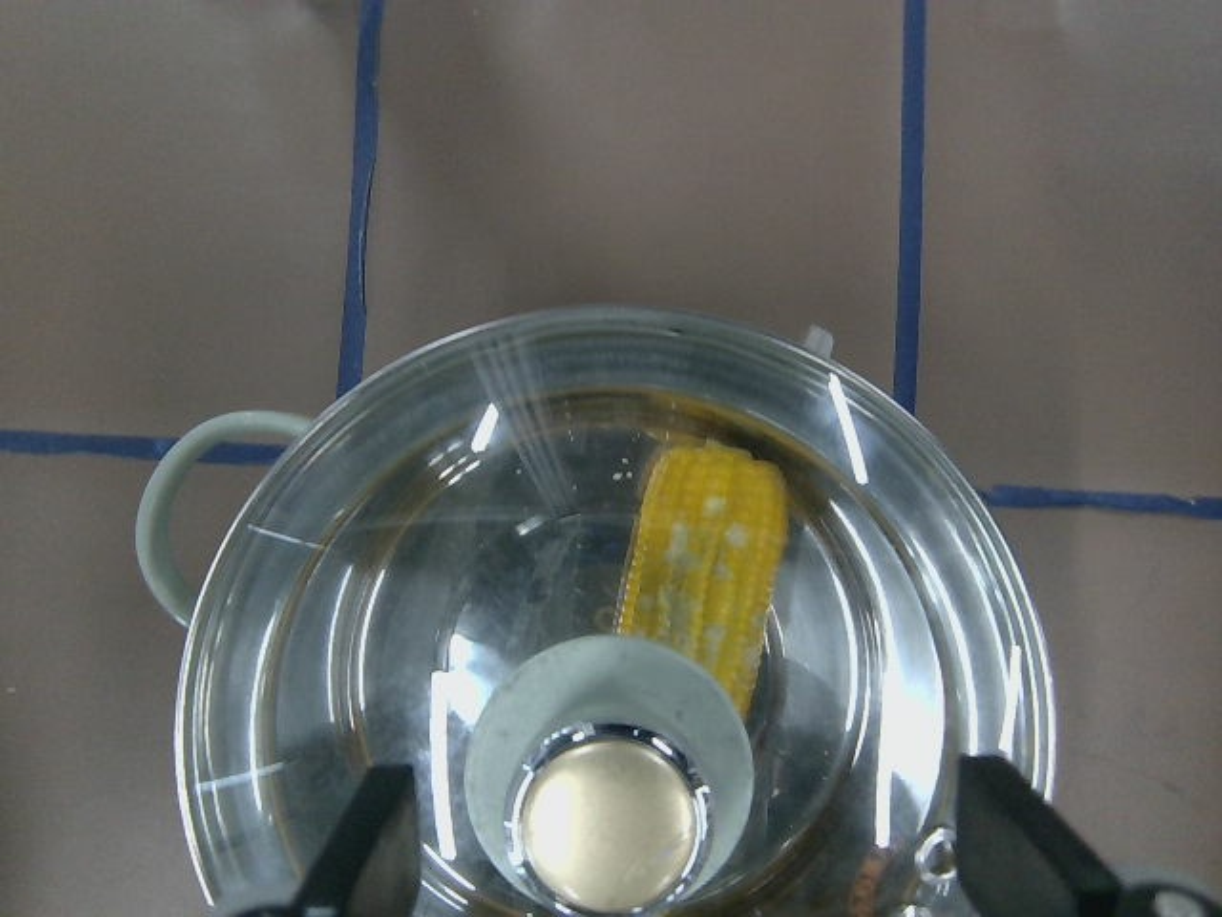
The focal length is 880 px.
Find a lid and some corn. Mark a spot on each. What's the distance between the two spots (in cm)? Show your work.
Lid: at (440, 539), depth ≈ 32.0 cm
Corn: at (711, 533), depth ≈ 28.7 cm
Difference across the image ≈ 9.5 cm
Depth difference = 32.0 − 28.7 = 3.3 cm
Total distance = √(difference across the image² + depth difference²) = √(9.5² + 3.3²) = 10.1 cm
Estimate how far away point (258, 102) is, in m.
0.383
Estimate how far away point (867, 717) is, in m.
0.317
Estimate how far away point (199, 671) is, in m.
0.243
